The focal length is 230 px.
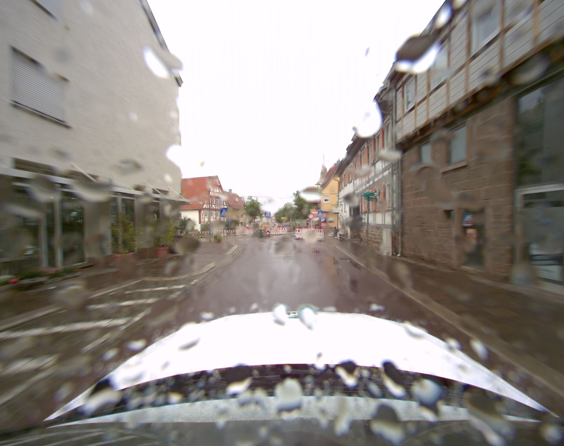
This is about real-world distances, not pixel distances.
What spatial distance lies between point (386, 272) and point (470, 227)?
2698 millimetres

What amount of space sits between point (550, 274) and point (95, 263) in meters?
12.2

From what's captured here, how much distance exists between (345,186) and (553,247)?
17.7 meters

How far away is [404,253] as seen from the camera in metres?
9.38

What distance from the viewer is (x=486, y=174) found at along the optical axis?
18.1ft

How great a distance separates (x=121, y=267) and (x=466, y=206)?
35.8 ft

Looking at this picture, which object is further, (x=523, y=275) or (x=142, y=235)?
(x=142, y=235)

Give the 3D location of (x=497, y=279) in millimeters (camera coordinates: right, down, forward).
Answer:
(5162, 1331, 5184)

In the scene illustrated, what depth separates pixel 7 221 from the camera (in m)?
5.51

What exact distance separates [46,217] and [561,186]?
12182 millimetres

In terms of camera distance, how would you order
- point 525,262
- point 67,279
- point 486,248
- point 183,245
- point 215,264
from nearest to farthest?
point 525,262 < point 486,248 < point 67,279 < point 215,264 < point 183,245

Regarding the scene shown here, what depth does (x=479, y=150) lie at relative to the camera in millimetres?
5720

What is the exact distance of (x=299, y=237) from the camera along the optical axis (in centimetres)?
2313

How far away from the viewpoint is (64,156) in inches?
269

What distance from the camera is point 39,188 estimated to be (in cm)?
661

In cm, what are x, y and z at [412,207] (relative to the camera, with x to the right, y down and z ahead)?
(522, -61, 880)

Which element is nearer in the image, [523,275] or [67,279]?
[523,275]

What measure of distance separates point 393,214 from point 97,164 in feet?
37.6

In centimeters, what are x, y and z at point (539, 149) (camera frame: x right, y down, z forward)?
(1029, -290, 858)

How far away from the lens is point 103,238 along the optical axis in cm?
811

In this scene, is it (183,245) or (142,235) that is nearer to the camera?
(142,235)

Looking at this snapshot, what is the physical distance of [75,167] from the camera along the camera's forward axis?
23.4ft

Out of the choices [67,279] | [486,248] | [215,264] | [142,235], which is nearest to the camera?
[486,248]
